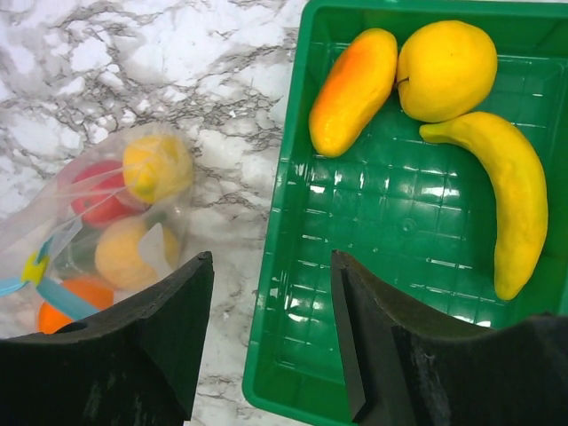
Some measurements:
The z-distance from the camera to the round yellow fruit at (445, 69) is 25.8 cm.
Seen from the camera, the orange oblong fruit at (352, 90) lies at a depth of 29.2 cm.
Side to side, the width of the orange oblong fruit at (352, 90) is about 5.3 cm.
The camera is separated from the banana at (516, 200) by 25.6 cm.
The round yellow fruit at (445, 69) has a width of 7.5 cm.
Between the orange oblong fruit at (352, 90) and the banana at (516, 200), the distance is 15.3 cm.
